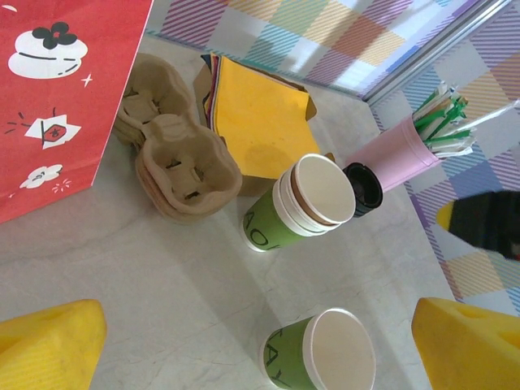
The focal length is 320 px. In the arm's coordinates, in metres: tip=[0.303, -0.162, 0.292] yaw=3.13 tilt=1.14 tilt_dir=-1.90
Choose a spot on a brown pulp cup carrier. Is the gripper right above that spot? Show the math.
Brown pulp cup carrier: at (188, 174)
Where the gripper would land: (87, 376)
Gap right in the image: about 0.054 m
Gap up in the image: about 0.222 m
Image right, in the arm's axes = (cos(yaw), sin(yaw)) = (cos(3.13), sin(3.13)) = (-1.000, 0.012)
Image up, in the arm's axes = (-sin(yaw), cos(yaw)) = (-0.012, -1.000)
Move = gap right * image right + gap up * image up = 0.054 * (-1.000, 0.012) + 0.222 * (-0.012, -1.000) = (-0.057, -0.221) m
Target = tip + move = (0.303, -0.162) + (-0.057, -0.221) = (0.246, -0.383) m
Length of the move = sqrt((-0.057)^2 + (-0.221)^2) = 0.228 m
Lined up (within 0.02 m)? 0.228 >= 0.02, so no
